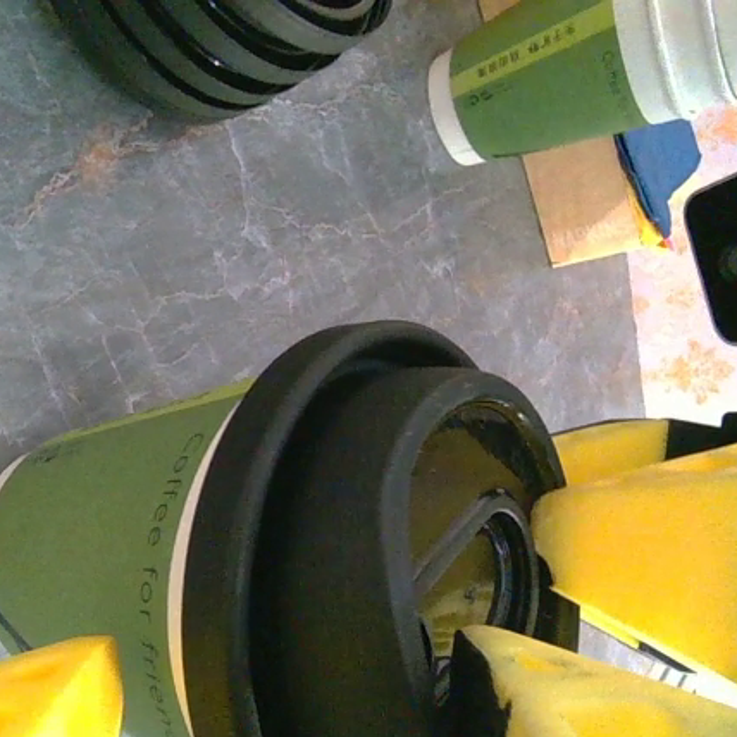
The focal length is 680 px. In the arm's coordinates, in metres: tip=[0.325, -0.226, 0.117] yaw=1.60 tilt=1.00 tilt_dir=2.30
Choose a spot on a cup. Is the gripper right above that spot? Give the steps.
Cup: pixel (112, 551)
Spot straight below the gripper: (284, 665)
Gap right in the picture ~ -0.009 m
Gap up in the picture ~ 0.015 m
Picture right, in the arm's axes = (cos(yaw), sin(yaw)) = (cos(1.60), sin(1.60)) = (-0.029, 1.000)
Picture up, in the arm's axes = (-sin(yaw), cos(yaw)) = (-1.000, -0.029)
Move = gap right * picture right + gap up * picture up = -0.009 * (-0.029, 1.000) + 0.015 * (-1.000, -0.029) = (-0.015, -0.009) m
Target = tip + move = (0.325, -0.226) + (-0.015, -0.009) = (0.310, -0.235) m
Distance to move = sqrt((-0.015)**2 + (-0.009)**2) = 0.017 m
Lined up (within 0.02 m)? 0.017 < 0.02, so yes
